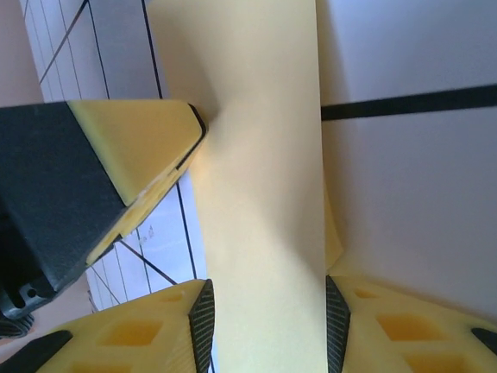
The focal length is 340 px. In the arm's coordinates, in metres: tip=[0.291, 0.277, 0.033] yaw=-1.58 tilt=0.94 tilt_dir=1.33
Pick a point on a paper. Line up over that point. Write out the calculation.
Paper: pixel (253, 131)
Going straight down, the gripper lands at: (320, 269)
Gap right in the image ≈ -0.031 m
Gap up in the image ≈ 0.040 m
Image right, in the arm's axes = (cos(yaw), sin(yaw)) = (cos(-1.58), sin(-1.58)) = (-0.009, -1.000)
Image up, in the arm's axes = (-sin(yaw), cos(yaw)) = (1.000, -0.009)
Move = gap right · image right + gap up · image up = -0.031 · (-0.009, -1.000) + 0.040 · (1.000, -0.009) = (0.040, 0.031) m
Goal = tip + move = (0.291, 0.277) + (0.040, 0.031) = (0.331, 0.308) m
Distance to move = √(0.040² + 0.031²) = 0.051 m
Lined up to begin with (within 0.02 m)? 0.051 ≥ 0.02, so no
